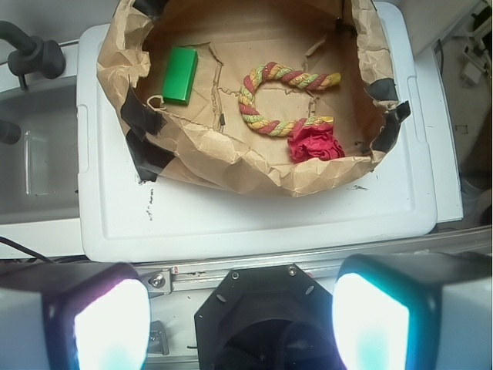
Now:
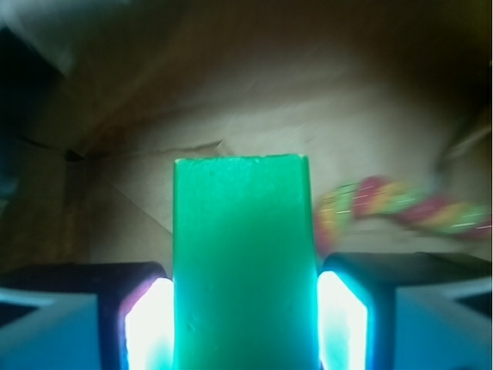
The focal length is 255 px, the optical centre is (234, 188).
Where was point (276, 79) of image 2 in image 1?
[236, 19]
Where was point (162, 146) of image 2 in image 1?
[182, 46]
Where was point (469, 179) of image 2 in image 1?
[318, 68]
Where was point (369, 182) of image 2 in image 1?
[270, 63]
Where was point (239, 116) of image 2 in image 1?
[219, 35]
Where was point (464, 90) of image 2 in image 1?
[322, 30]
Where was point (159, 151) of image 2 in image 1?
[180, 48]
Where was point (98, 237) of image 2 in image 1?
[147, 85]
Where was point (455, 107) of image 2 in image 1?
[316, 38]
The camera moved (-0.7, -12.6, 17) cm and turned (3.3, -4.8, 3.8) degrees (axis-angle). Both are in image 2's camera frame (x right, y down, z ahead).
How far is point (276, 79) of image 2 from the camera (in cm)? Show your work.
Match in image 1: (236, 19)
Lens distortion: too large to triangulate
Depth by eye ≈ 13.2 cm
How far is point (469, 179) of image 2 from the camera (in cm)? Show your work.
Match in image 1: (318, 68)
Lens distortion: too large to triangulate
Depth by eye ≈ 12.1 cm
